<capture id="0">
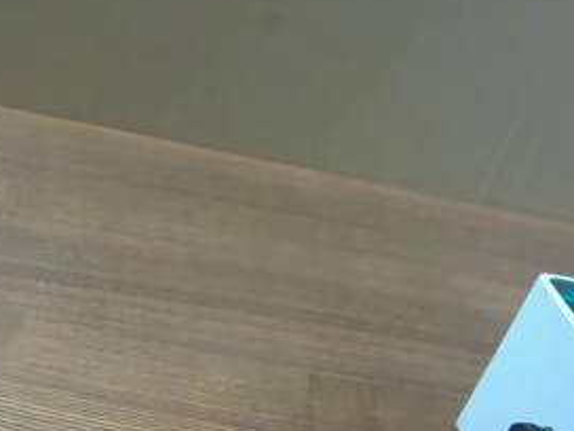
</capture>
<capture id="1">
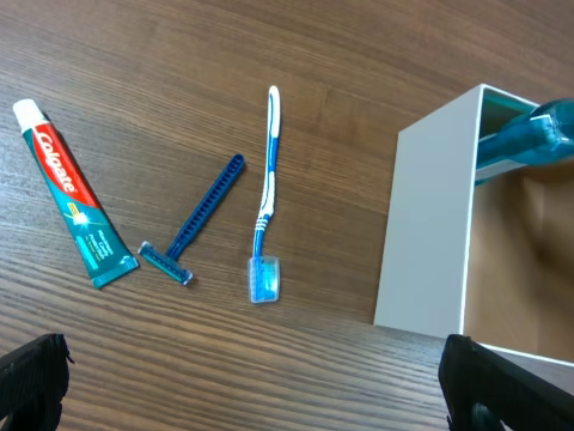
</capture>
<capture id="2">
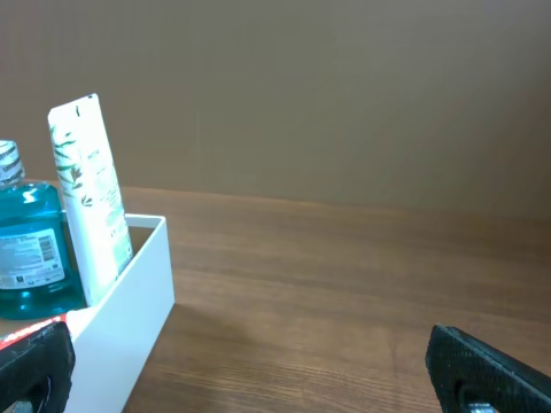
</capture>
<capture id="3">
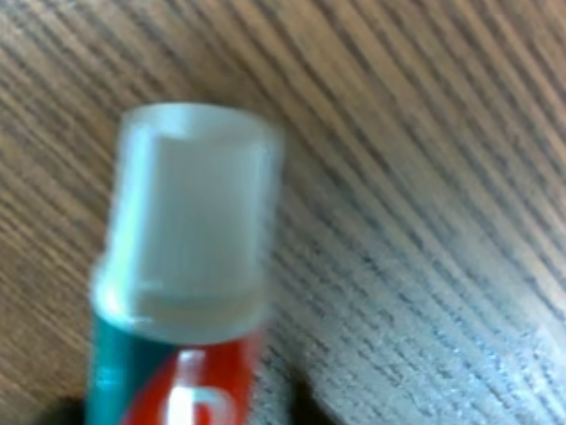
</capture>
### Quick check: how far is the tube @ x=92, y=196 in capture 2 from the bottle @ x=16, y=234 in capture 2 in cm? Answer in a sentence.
Measured point to point, the tube @ x=92, y=196 in capture 2 and the bottle @ x=16, y=234 in capture 2 are 10 centimeters apart.

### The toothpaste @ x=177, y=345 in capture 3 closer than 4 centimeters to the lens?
no

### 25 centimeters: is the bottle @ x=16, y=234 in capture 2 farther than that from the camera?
yes

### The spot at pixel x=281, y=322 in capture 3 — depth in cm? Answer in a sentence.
The distance from the camera to the spot at pixel x=281, y=322 in capture 3 is 9 centimeters.

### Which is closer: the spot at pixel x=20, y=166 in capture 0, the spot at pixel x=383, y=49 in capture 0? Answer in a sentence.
Checking the spot at pixel x=20, y=166 in capture 0 against the spot at pixel x=383, y=49 in capture 0, the one with less depth is the spot at pixel x=20, y=166 in capture 0.

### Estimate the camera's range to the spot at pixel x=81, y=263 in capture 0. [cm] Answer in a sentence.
The depth of the spot at pixel x=81, y=263 in capture 0 is 42 centimeters.

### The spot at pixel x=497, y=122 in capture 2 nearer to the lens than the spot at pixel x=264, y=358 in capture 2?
no

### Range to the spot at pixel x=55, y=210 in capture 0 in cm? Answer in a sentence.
The estimated depth of the spot at pixel x=55, y=210 in capture 0 from the camera is 46 centimeters.

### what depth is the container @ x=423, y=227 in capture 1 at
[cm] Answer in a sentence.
In camera coordinates, the container @ x=423, y=227 in capture 1 has a depth of 31 centimeters.

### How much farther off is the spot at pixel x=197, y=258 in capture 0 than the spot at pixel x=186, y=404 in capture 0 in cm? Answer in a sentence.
Behind the spot at pixel x=186, y=404 in capture 0, at a greater camera distance, sits the spot at pixel x=197, y=258 in capture 0, by 12 centimeters.

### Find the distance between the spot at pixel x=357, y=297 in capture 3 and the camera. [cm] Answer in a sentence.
The z-distance from the camera to the spot at pixel x=357, y=297 in capture 3 is 9 centimeters.

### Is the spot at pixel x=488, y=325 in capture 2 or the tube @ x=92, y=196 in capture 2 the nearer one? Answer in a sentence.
Between the spot at pixel x=488, y=325 in capture 2 and the tube @ x=92, y=196 in capture 2, the one closer to the camera is the tube @ x=92, y=196 in capture 2.

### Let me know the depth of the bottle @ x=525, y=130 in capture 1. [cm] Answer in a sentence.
The distance between the lens and the bottle @ x=525, y=130 in capture 1 is 27 centimeters.

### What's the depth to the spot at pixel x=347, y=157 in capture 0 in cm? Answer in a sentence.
The spot at pixel x=347, y=157 in capture 0 appears at a camera distance of 64 centimeters.

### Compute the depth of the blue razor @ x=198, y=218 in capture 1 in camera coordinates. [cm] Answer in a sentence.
From where the picture was taken, the blue razor @ x=198, y=218 in capture 1 is about 30 centimeters away.

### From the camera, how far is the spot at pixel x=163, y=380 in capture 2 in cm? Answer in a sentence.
The spot at pixel x=163, y=380 in capture 2 is at a depth of 30 centimeters.

